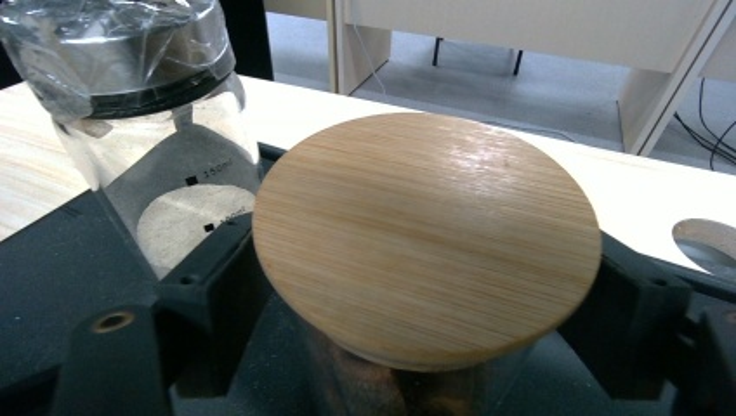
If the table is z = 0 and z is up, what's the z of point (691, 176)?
0.0 cm
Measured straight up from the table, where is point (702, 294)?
1.7 cm
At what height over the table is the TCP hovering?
7.0 cm
